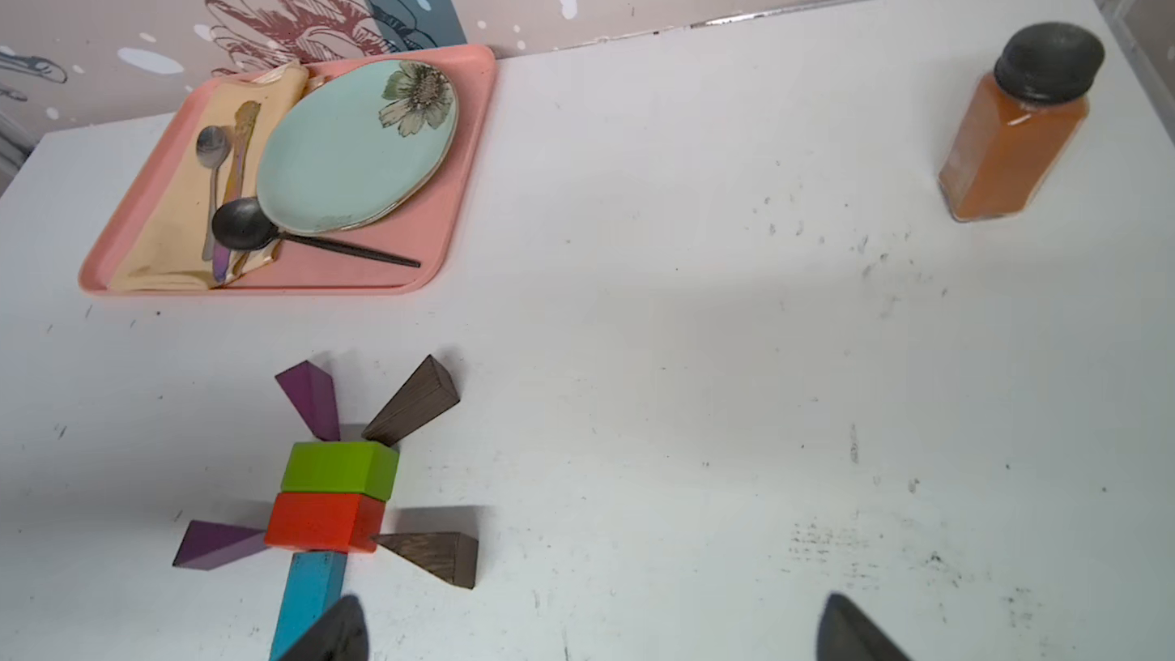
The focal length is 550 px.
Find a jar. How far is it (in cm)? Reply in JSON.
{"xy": [1015, 151], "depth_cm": 30.2}
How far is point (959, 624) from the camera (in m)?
0.263
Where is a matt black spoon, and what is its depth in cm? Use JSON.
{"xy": [245, 225], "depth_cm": 48.0}
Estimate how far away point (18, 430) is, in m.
0.457
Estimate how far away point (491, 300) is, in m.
0.412
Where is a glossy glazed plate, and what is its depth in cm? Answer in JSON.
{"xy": [341, 159], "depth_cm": 51.0}
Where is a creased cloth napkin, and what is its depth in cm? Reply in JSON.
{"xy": [165, 253], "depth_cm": 49.4}
